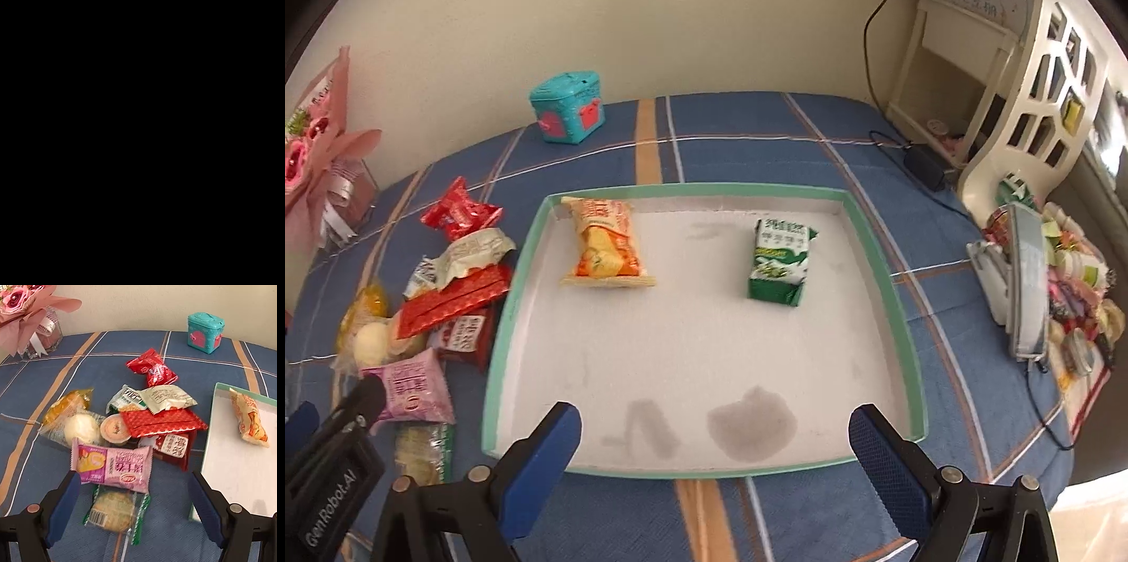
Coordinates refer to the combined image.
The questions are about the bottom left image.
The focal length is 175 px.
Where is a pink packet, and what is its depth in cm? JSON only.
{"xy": [116, 468], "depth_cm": 20.6}
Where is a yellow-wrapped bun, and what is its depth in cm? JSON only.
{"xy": [68, 404], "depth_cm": 26.4}
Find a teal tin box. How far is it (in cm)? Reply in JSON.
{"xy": [204, 330], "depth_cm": 33.6}
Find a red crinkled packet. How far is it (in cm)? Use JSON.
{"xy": [151, 367], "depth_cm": 29.8}
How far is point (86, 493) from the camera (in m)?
0.229
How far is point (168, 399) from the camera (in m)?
0.259
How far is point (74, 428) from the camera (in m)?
0.236
